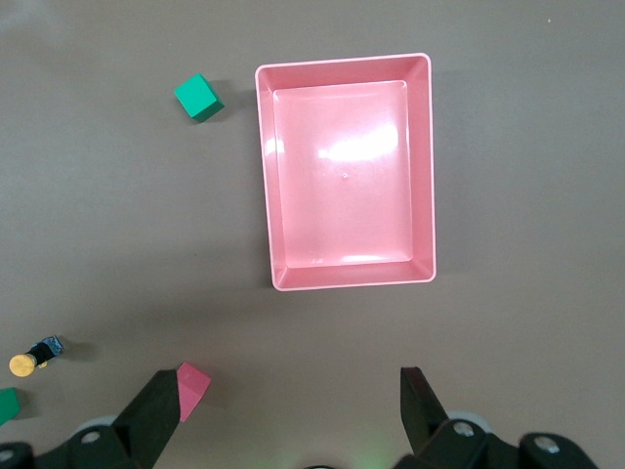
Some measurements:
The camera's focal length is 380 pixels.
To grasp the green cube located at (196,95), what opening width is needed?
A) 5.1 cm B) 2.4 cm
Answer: A
